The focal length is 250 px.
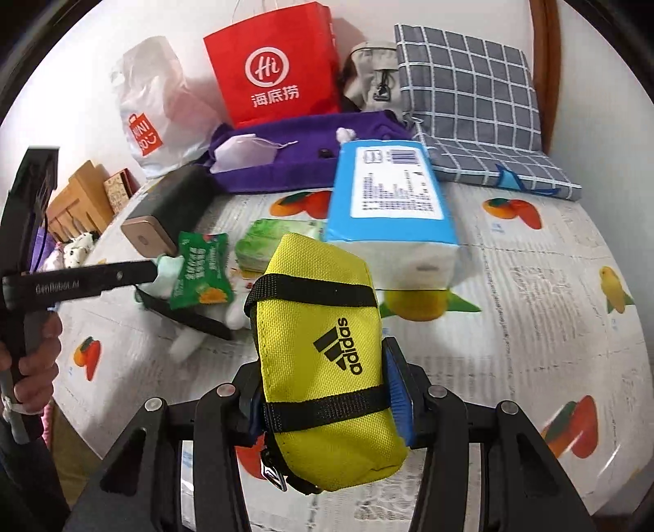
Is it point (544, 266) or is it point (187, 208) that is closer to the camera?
point (544, 266)

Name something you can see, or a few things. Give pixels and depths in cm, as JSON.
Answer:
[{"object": "yellow pouch", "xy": [323, 368], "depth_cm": 9.0}]

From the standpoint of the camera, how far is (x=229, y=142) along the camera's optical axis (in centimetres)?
36.5

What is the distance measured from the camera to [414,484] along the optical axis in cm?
10.6

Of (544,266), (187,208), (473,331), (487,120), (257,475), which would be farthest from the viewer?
(487,120)

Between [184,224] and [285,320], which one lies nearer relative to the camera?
[285,320]

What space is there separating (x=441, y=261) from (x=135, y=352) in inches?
11.23

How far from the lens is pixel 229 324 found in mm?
176

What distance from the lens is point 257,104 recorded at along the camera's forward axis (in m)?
0.40

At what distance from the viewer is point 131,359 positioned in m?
0.18

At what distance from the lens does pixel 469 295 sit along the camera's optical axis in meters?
0.18

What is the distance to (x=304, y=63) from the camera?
12.67 inches

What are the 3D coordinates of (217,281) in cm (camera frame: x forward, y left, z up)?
(19.4, 9.5, -0.2)

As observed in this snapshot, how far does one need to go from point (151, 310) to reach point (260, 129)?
0.40 m

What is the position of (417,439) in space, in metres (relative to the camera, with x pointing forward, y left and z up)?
(0.061, -0.026, -0.048)

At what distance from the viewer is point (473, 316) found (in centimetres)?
16.7

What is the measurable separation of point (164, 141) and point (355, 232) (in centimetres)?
48.7

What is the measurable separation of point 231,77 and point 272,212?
1.120 feet
